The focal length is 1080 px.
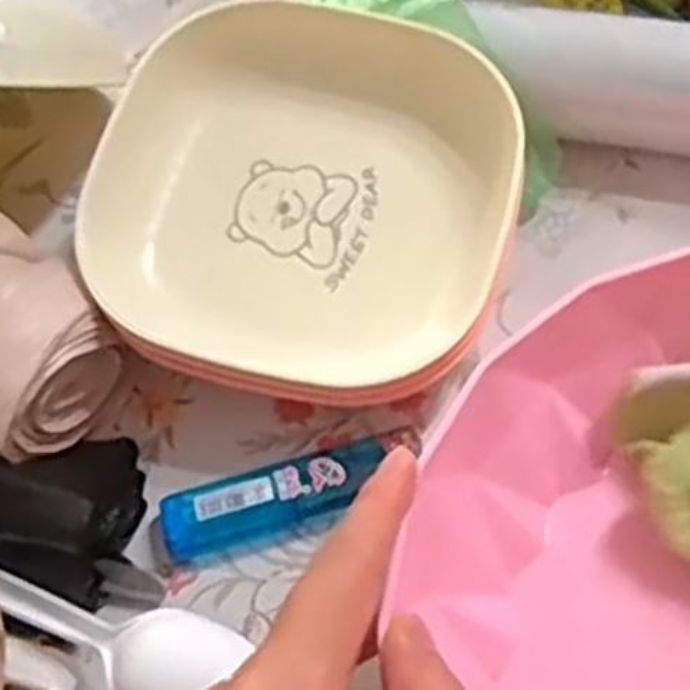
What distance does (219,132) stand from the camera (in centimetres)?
39.6

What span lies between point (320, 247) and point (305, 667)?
18.3 cm

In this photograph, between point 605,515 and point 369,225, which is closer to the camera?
point 605,515

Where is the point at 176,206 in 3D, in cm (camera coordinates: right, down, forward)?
(-5.9, -4.9, 38.0)

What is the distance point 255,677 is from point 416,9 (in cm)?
25.2

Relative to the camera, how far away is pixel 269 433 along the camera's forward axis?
1.224ft

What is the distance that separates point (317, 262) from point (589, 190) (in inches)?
4.60

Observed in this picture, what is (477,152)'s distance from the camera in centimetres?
38.9

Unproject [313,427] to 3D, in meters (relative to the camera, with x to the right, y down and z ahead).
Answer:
(-0.011, 0.028, 0.373)

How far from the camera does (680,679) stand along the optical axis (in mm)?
311

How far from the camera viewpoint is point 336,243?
0.386 metres

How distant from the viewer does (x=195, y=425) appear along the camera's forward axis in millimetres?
379

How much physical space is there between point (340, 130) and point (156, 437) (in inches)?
5.19

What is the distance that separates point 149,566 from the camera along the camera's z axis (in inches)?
13.70

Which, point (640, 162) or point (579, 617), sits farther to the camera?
point (640, 162)

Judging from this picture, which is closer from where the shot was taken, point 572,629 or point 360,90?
point 572,629

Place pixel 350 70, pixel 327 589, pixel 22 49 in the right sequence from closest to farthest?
pixel 327 589
pixel 22 49
pixel 350 70

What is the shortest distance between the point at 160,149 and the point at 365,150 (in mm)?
75

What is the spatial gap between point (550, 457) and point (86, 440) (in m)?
0.157

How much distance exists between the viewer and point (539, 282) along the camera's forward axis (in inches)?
15.66

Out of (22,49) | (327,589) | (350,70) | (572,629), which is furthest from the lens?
(350,70)

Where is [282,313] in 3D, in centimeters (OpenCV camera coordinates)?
(-2.2, -1.1, 37.5)

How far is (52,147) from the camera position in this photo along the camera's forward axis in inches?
17.90
